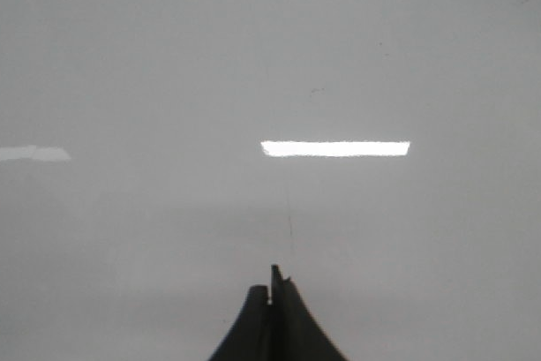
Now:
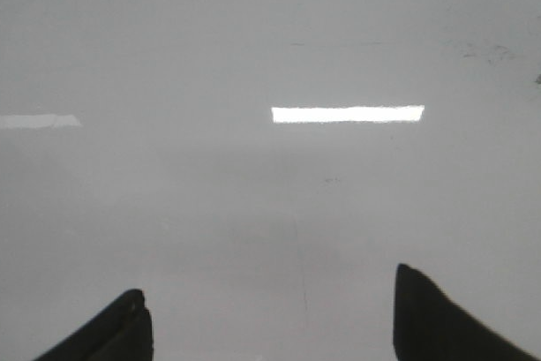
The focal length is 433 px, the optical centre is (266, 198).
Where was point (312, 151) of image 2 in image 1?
[297, 60]
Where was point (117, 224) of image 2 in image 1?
[87, 146]
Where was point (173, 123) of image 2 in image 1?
[149, 33]
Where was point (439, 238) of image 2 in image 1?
[432, 152]
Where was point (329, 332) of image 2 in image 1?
[317, 261]
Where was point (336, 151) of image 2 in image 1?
[322, 60]
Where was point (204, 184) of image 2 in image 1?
[181, 99]
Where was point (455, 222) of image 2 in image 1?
[450, 134]
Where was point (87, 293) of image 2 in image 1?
[51, 225]
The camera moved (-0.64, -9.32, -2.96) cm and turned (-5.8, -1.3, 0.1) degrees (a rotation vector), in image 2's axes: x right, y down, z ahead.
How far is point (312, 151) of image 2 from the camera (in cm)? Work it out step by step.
In image 1: (297, 60)
Lens distortion: small
With the camera's turn undone = (297, 60) rotated by (5.8, 1.3, -0.1) degrees = (308, 10)
Disparity in y = 10 - 151 = -141 px
Pixels from centre = 10 - 198 = -188 px
Depth = (focal length * move down - pixels from centre * move ahead) / disparity = (433 * (-9.32) - (-188) * (-2.96)) / (-141) = (-4035.56 - 556.48) / (-141) = -4592.04 / (-141) = 32.6 cm
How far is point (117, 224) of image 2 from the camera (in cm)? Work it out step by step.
In image 1: (87, 146)
Lens distortion: small
With the camera's turn undone = (87, 146) rotated by (5.8, 1.3, -0.1) degrees = (95, 102)
Disparity in y = 102 - 224 = -122 px
Pixels from centre = 102 - 198 = -96 px
Depth = (focal length * move down - pixels from centre * move ahead) / disparity = (433 * (-9.32) - (-96) * (-2.96)) / (-122) = (-4035.56 - 284.16) / (-122) = -4319.72 / (-122) = 35.4 cm
